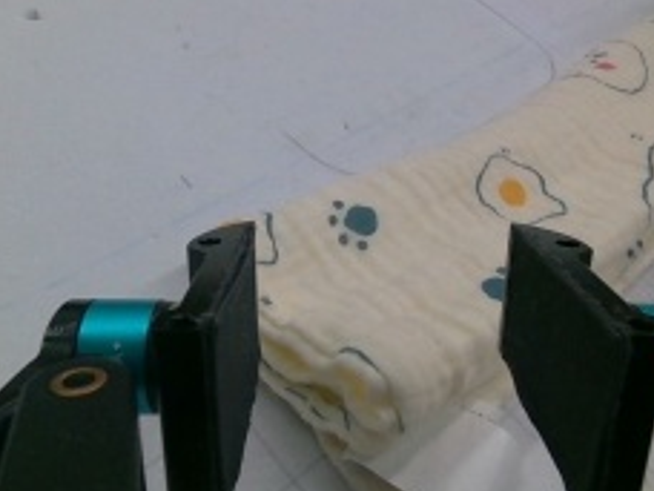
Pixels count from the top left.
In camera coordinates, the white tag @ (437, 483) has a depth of 0.142 metres.
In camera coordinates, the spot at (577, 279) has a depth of 0.084 metres.
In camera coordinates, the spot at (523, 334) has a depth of 0.097 metres.
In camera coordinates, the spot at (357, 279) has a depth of 0.164 metres.
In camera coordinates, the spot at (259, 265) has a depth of 0.161 metres.
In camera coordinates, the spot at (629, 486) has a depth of 0.073 metres.
